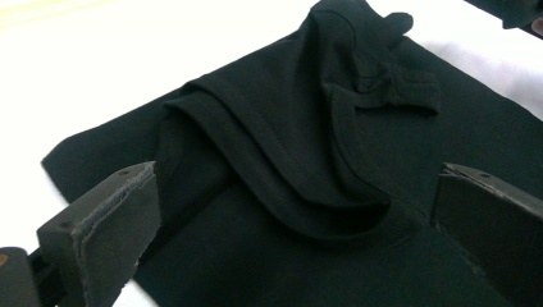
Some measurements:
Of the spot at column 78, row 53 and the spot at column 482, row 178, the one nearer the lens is the spot at column 482, row 178.
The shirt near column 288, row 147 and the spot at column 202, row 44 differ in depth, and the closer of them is the shirt near column 288, row 147.
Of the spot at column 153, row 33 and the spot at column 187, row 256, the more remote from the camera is the spot at column 153, row 33.
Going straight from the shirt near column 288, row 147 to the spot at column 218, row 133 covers 5 centimeters.
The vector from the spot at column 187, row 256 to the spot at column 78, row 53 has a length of 19 centimeters.
